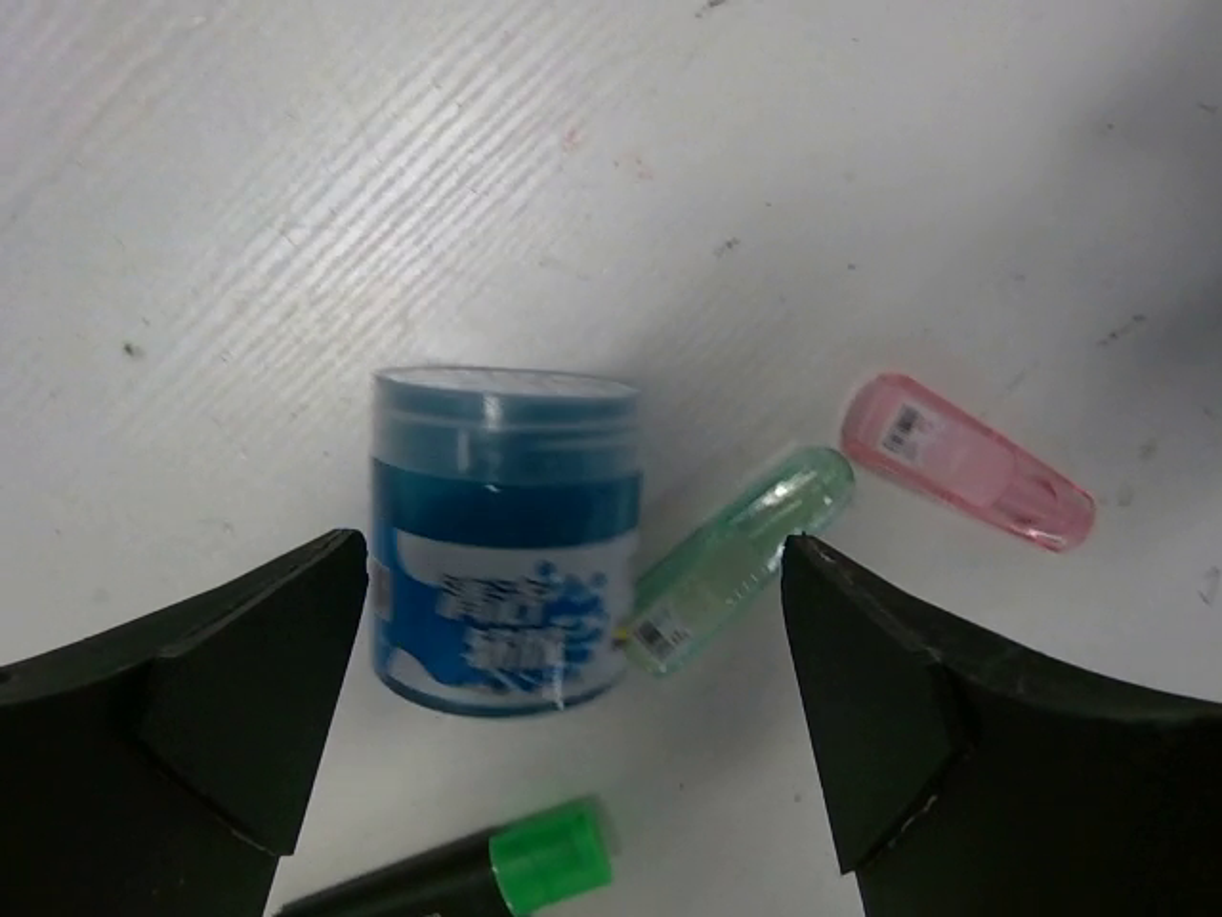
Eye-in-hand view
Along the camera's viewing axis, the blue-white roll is 153mm out.
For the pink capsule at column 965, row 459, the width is 25mm.
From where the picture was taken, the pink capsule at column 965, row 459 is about 214mm away.
